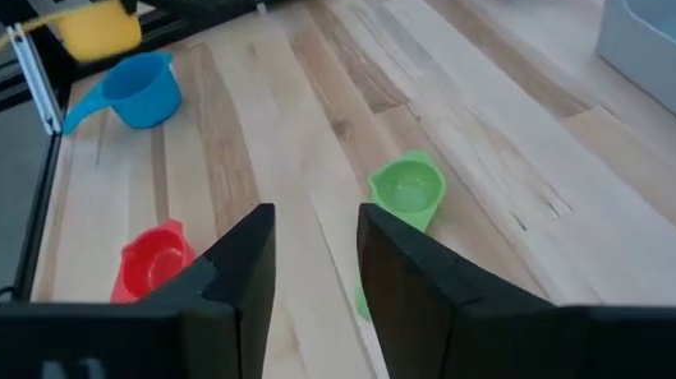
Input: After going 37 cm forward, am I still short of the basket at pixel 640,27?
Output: no
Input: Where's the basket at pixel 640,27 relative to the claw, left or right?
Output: right
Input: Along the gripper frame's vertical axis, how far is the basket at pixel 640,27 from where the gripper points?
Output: up by 3.5 cm
